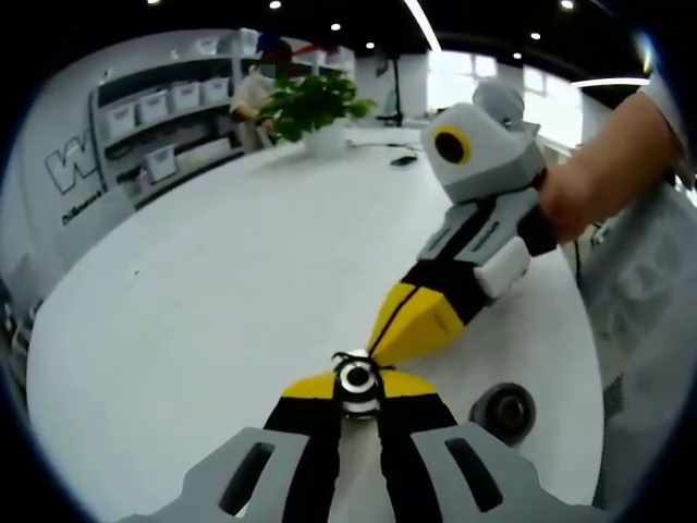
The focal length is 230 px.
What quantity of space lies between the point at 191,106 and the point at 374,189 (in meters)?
2.103

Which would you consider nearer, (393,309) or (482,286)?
(482,286)

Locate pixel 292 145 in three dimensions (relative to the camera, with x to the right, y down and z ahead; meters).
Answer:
(-0.326, -0.645, 1.066)

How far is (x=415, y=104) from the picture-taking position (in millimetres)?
3805

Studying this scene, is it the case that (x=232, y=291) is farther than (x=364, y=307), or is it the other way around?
(x=232, y=291)

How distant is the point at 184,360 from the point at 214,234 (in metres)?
0.228

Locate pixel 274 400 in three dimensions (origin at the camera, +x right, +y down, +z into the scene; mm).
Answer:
(-52, 86, 127)

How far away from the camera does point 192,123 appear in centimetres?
168.9

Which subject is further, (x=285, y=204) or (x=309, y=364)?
(x=285, y=204)

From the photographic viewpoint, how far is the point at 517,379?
121mm

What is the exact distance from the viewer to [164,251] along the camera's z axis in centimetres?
29.5

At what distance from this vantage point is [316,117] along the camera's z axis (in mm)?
576

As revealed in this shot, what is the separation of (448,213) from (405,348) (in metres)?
0.115

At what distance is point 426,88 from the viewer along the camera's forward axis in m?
3.545

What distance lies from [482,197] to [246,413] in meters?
0.216

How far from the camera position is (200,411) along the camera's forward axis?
11.4 cm

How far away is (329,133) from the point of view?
63.9 cm
